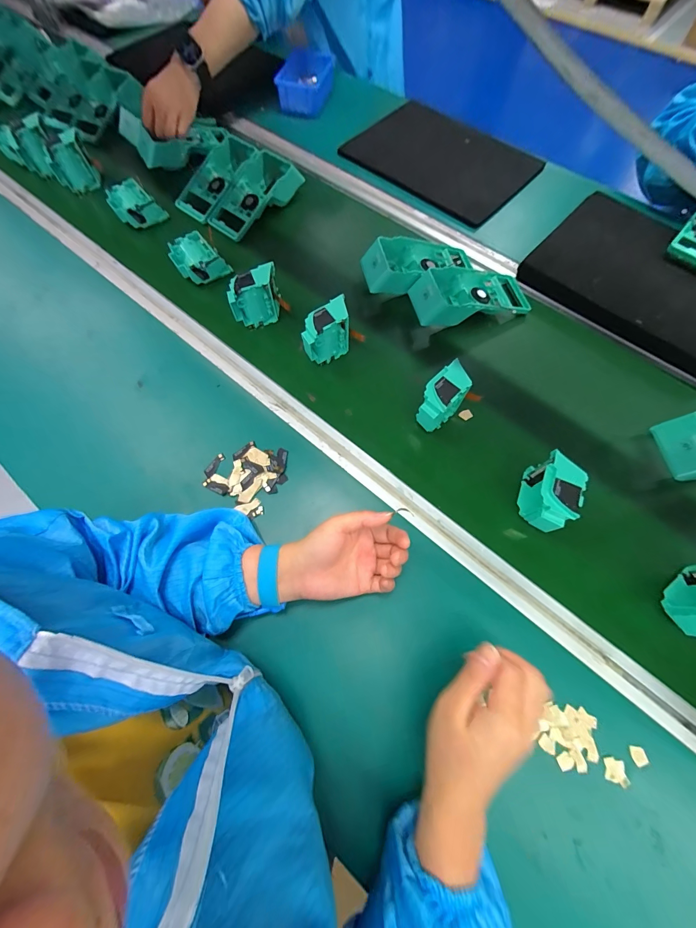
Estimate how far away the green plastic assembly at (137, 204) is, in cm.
60.7
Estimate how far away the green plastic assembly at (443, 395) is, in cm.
44.4
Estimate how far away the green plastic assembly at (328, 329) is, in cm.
48.4
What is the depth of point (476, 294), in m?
0.503
